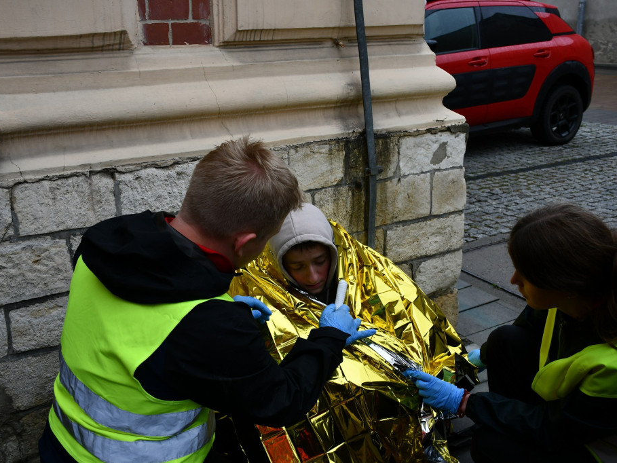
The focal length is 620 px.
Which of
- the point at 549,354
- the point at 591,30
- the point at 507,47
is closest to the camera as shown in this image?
the point at 549,354

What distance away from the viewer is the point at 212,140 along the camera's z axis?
8.43 ft

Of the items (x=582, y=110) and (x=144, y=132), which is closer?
(x=144, y=132)

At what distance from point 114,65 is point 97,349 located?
4.37 feet

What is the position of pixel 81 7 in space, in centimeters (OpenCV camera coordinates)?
(-81, -80, 221)

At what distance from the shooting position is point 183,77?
8.16 feet

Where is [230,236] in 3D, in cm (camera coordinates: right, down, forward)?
(-19, 1, 147)

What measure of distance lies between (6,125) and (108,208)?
18.0 inches

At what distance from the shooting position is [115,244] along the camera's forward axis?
1.39m

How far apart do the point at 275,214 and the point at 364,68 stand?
5.02 ft

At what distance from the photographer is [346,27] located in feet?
9.34

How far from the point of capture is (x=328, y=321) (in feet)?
6.73

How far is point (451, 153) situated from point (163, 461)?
230cm

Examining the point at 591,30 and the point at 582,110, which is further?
the point at 591,30

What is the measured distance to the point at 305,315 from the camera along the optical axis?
2.22 m

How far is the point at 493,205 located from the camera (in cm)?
568

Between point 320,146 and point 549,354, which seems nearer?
point 549,354

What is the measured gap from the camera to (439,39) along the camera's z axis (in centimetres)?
676

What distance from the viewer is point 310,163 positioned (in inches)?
111

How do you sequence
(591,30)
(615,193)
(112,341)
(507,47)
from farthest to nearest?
(591,30) > (507,47) > (615,193) > (112,341)

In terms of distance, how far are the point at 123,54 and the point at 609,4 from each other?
49.4 ft

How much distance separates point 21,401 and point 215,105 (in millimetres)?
1369

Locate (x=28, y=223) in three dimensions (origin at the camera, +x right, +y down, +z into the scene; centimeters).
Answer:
(-100, -3, 221)
